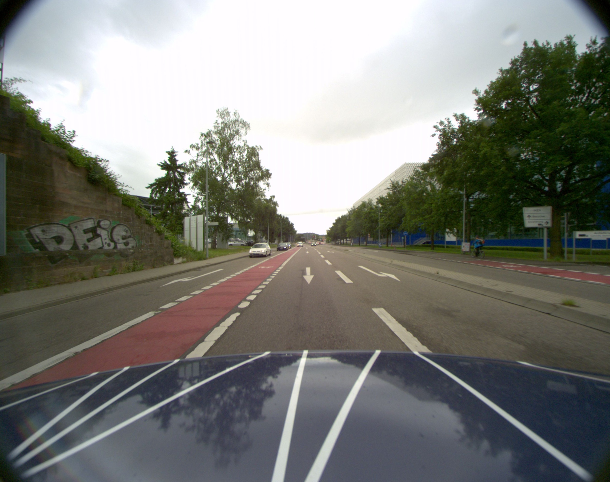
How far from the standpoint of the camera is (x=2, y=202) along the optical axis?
6.00 m

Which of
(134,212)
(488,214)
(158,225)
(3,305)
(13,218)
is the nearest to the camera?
(3,305)

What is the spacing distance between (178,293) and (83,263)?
4.50 metres

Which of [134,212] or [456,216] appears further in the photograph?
[456,216]

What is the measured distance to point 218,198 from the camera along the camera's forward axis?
30.3 m

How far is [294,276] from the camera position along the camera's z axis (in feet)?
33.3

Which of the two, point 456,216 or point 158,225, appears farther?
point 456,216

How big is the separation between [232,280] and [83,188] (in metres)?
6.72

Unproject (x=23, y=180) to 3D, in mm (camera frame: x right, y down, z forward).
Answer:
(-8693, -1924, 6579)

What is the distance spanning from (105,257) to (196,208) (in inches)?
964

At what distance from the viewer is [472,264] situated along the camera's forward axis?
15.5 meters

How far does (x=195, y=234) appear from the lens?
20684 mm

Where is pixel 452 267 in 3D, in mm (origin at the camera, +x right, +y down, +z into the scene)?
(9796, 1583, 14303)

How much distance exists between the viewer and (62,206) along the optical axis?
25.1 feet

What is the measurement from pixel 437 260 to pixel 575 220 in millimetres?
12670

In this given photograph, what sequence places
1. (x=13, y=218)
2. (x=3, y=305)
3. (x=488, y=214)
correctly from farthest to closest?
(x=488, y=214) → (x=13, y=218) → (x=3, y=305)

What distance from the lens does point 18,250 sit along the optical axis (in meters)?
6.49

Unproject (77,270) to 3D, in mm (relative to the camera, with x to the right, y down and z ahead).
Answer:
(-8607, 1009, 8070)

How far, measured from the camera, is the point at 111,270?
372 inches

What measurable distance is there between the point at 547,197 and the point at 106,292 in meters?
26.5

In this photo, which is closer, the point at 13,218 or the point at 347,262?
the point at 13,218

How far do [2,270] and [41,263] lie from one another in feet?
2.90

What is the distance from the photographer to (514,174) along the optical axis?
1666 cm
